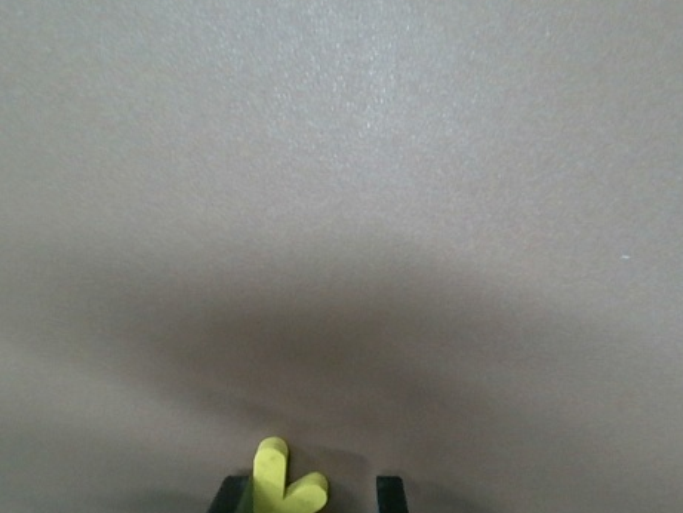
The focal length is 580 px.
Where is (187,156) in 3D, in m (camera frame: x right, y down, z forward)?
(-0.040, -0.026, 0.151)

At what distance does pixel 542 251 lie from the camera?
15.3cm

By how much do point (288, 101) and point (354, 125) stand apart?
0.018 m

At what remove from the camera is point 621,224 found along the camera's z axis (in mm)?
152

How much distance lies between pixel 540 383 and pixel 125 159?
12.7 centimetres

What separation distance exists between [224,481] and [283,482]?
0.053 feet

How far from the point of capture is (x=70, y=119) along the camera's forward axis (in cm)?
15.0

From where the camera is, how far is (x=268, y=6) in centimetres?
14.7

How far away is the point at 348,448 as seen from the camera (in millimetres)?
159

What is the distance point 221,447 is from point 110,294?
5.2cm

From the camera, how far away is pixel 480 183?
0.151 metres

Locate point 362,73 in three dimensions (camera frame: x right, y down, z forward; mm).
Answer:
(5, -46, 149)

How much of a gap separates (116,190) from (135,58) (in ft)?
0.111

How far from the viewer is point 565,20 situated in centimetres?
14.7

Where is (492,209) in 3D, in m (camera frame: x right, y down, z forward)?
(0.040, -0.012, 0.152)

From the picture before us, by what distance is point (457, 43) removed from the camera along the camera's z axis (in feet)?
0.485

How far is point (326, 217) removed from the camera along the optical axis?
6.00 inches

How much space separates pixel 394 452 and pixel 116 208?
0.101m
